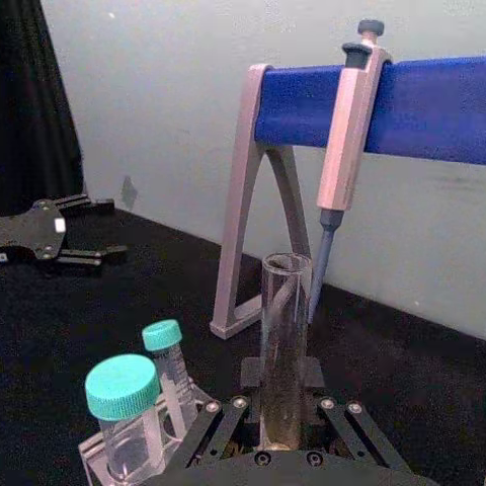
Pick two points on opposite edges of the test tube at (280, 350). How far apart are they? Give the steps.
True size ≈ 1.5 cm
Opposite edges: (261, 350), (305, 352)
Size in pixels = sqrt((305 - 261)^2 + (352 - 350)^2) = 44 px
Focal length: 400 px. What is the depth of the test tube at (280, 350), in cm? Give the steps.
Distance from the camera = focal length * true size / size in pixels = 400 * 1.5 / 44 = 13.6 cm
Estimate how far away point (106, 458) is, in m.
0.203
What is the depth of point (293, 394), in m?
0.139
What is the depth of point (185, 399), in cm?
24.0
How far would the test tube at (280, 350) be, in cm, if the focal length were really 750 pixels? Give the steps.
Distance from the camera = focal length * true size / size in pixels = 750 * 1.5 / 44 = 25.6 cm
